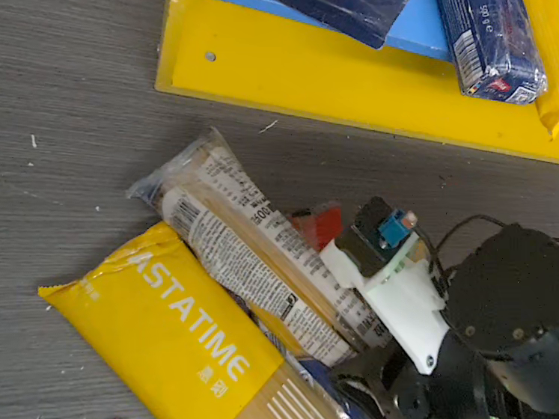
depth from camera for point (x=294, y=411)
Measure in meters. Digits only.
0.372
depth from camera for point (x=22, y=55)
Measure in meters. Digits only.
0.441
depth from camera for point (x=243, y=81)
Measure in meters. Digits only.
0.479
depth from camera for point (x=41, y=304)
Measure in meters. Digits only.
0.393
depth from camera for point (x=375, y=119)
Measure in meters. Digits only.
0.511
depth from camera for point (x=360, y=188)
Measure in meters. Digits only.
0.493
